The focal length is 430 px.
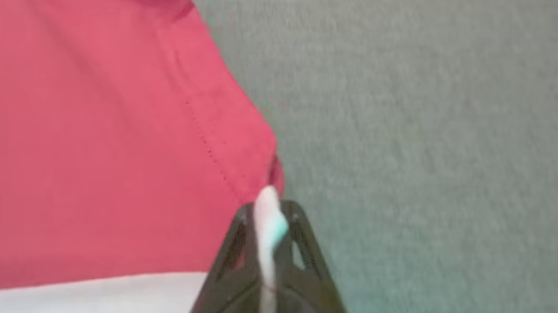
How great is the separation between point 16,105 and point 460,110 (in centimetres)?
16.6

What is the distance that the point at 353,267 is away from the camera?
0.452 feet

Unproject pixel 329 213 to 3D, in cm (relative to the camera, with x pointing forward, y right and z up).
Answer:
(14.6, 1.7, -2.0)

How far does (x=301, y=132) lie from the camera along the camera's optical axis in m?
0.160

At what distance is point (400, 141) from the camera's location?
16.5 centimetres

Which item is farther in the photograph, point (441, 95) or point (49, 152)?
point (441, 95)

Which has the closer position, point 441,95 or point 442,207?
point 442,207

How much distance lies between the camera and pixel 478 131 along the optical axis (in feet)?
0.570

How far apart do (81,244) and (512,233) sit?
0.471 feet

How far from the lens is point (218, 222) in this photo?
0.418ft

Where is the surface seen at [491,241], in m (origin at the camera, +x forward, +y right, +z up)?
(0.150, 0.074, -0.030)

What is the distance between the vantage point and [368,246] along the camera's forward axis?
5.59 inches

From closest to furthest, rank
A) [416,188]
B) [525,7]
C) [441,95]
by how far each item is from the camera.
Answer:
[416,188] < [441,95] < [525,7]

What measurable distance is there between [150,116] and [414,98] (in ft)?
0.340

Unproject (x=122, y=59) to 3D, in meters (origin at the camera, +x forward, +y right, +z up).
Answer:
(0.162, -0.059, 0.036)

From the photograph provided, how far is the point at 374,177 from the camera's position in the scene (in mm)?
155

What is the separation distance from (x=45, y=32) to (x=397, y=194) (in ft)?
0.472

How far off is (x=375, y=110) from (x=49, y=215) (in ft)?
0.396

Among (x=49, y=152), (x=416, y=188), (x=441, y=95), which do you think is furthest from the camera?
(x=441, y=95)

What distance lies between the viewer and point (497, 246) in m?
0.150

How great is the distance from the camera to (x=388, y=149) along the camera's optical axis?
162mm
